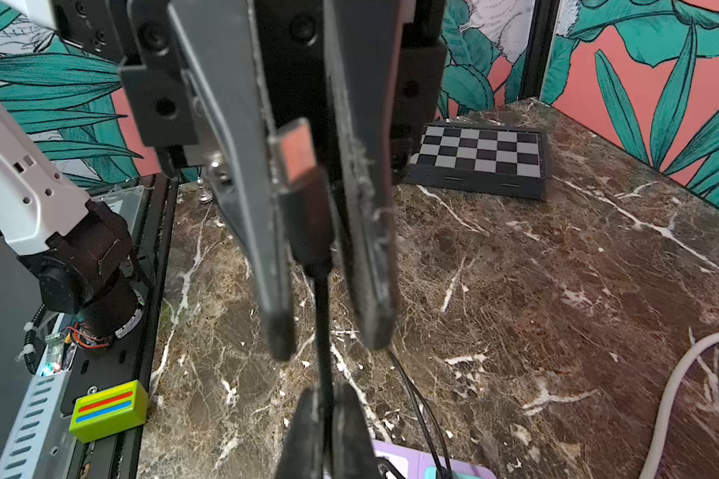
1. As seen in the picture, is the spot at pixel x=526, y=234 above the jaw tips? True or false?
True.
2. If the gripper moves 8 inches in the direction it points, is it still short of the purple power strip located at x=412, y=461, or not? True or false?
False.
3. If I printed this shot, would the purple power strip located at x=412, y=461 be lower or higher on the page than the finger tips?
In the shot, the purple power strip located at x=412, y=461 appears lower than the finger tips.
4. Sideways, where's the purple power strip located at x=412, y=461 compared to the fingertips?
About 6.6 centimeters to the right.
